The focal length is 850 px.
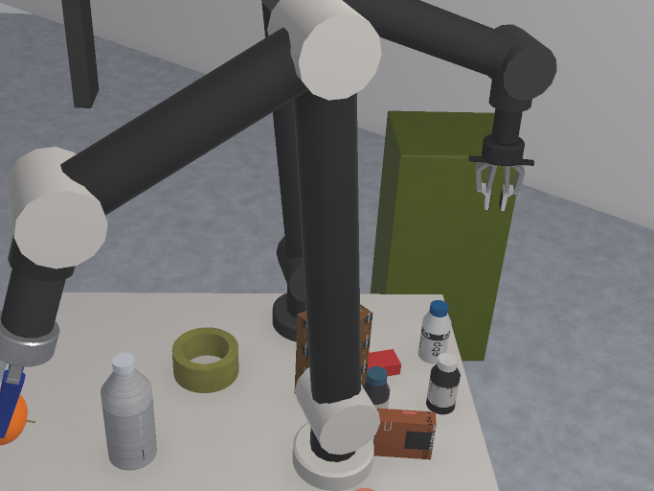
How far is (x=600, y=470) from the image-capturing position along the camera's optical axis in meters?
2.443

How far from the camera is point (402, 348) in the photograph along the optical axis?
1466 mm

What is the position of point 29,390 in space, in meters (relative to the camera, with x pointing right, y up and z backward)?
(-0.467, -0.228, -1.334)

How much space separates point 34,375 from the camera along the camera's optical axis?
4.474 ft

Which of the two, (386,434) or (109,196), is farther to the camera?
(386,434)

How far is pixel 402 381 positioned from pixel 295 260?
26.4 cm

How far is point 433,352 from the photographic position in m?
1.423

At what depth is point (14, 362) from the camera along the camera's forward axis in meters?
0.909

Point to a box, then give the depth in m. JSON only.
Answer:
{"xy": [405, 433], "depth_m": 1.230}

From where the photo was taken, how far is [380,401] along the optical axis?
1.257 m

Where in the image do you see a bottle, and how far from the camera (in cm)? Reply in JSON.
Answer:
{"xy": [435, 332], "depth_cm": 140.0}

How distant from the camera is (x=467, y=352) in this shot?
2.784m

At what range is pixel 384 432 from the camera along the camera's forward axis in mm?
1231

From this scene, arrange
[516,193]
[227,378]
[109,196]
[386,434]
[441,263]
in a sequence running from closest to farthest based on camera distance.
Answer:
[109,196] → [386,434] → [227,378] → [516,193] → [441,263]

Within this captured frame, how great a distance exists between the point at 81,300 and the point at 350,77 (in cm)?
86.1

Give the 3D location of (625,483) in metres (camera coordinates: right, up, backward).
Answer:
(0.838, -0.668, -2.406)

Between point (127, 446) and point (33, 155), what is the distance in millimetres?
486

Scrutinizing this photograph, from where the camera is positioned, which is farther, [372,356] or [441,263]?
[441,263]

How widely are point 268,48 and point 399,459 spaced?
0.672 metres
